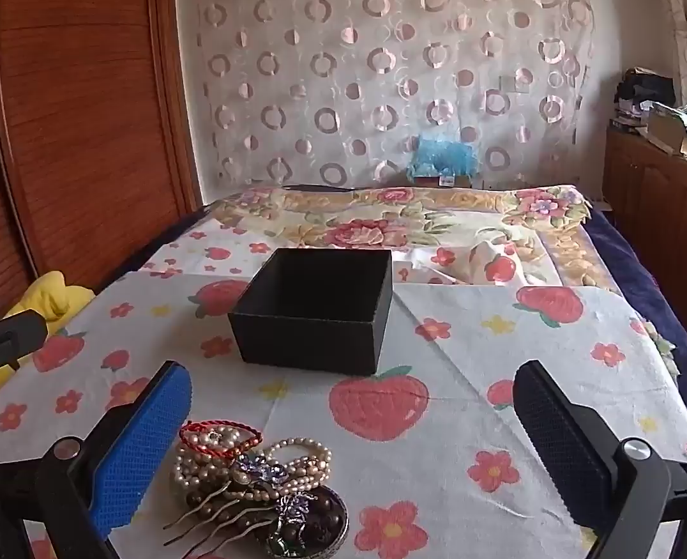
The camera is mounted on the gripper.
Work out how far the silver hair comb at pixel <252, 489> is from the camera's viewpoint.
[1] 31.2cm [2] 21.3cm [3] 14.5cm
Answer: 2
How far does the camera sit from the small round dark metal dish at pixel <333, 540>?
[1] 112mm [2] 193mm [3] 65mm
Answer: 2
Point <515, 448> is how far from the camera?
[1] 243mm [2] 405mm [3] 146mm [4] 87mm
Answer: 1
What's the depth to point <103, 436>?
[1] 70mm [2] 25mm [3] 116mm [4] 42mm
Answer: 1
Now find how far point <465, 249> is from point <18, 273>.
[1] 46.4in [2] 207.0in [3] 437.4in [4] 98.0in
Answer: 1
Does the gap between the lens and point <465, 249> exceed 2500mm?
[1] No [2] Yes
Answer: 1
